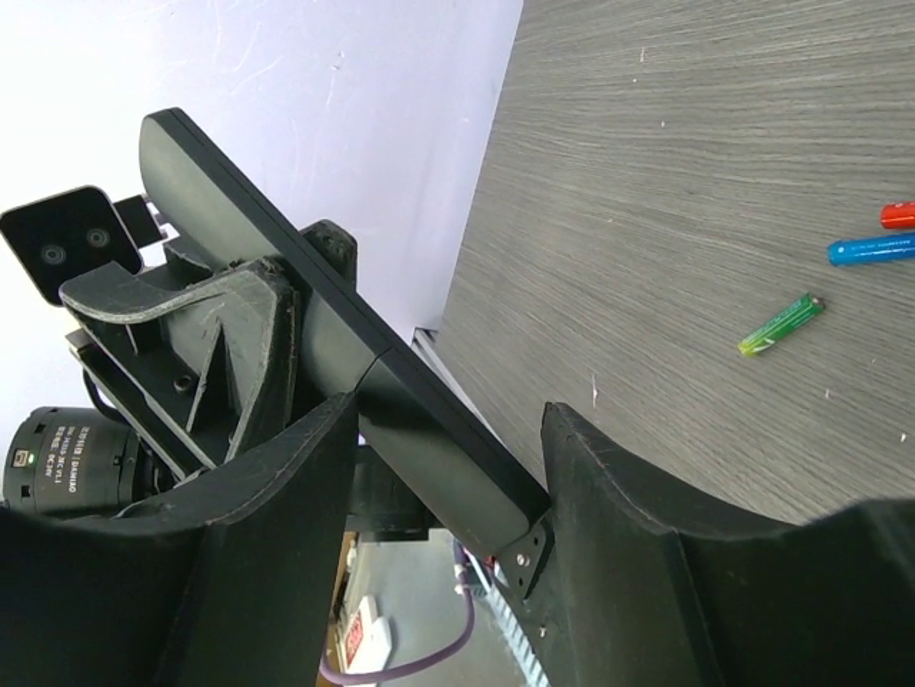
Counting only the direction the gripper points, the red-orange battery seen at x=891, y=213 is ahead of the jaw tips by 102 mm.
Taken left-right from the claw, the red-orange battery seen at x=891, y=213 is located 177 mm to the right.
